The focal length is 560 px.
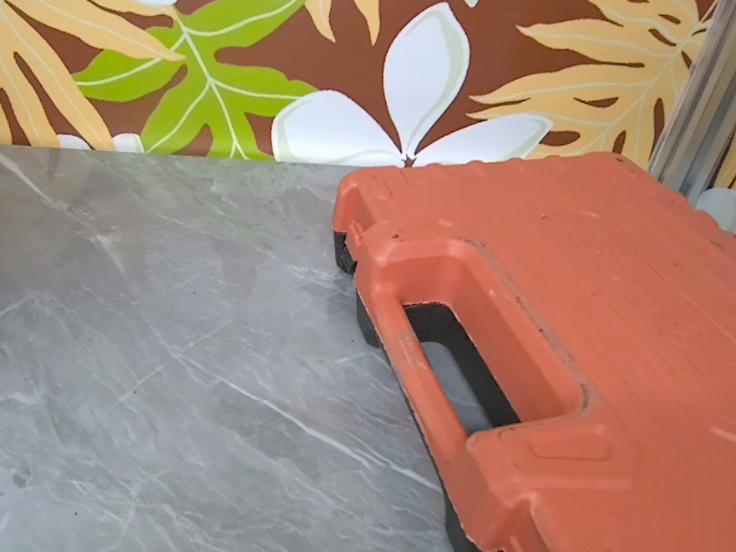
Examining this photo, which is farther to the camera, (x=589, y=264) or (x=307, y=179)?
(x=307, y=179)

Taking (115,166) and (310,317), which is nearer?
(310,317)

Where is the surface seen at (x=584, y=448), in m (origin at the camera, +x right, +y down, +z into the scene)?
(0.069, 0.052, 0.180)

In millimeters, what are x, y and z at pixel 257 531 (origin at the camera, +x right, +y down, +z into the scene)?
(-43, 92, 205)

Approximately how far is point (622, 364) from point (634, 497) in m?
0.058

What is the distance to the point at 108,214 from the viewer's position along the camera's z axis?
365 millimetres

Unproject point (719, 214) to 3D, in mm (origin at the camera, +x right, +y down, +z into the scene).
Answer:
(282, -43, 480)

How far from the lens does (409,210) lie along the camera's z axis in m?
0.287

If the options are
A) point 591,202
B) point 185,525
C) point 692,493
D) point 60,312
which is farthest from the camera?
point 591,202

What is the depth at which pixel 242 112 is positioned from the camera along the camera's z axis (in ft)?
1.529

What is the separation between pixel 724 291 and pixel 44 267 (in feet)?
1.144

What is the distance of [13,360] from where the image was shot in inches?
10.12

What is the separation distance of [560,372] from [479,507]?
0.060 m

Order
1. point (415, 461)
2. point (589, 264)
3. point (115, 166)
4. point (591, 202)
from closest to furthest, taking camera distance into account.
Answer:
point (415, 461) → point (589, 264) → point (591, 202) → point (115, 166)

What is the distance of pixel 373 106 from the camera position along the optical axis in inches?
18.61

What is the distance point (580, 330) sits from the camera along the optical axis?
8.97 inches

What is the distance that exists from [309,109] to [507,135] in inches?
6.55

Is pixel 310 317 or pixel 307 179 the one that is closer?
pixel 310 317

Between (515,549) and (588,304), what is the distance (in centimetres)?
11.0

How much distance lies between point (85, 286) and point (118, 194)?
10.0 centimetres

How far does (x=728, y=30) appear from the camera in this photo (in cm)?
44.3

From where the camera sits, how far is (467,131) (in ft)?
1.603

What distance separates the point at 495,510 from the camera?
166 millimetres
